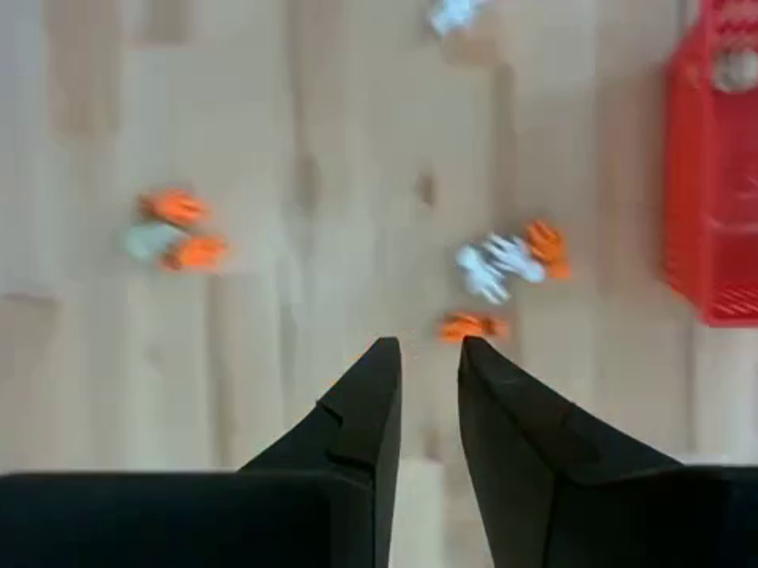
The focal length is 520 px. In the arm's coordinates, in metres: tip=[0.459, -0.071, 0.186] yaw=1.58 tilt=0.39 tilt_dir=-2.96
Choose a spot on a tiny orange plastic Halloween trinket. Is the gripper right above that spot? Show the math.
Tiny orange plastic Halloween trinket: at (458, 322)
Where the gripper would land: (432, 323)
Offset right in the picture: about 0.015 m
Offset up in the picture: about 0.002 m
Picture right, in the arm's axes = (cos(yaw), sin(yaw)) = (cos(1.58), sin(1.58)) = (-0.009, 1.000)
Picture up, in the arm's axes = (-sin(yaw), cos(yaw)) = (-1.000, -0.009)
Move = offset right * picture right + offset up * picture up = 0.015 * (-0.009, 1.000) + 0.002 * (-1.000, -0.009) = (-0.002, 0.015) m
Target = tip + move = (0.459, -0.071) + (-0.002, 0.015) = (0.457, -0.056) m
Distance to move = sqrt((-0.002)^2 + 0.015^2) = 0.015 m
Lined up (within 0.02 m)? 0.015 < 0.02, so yes
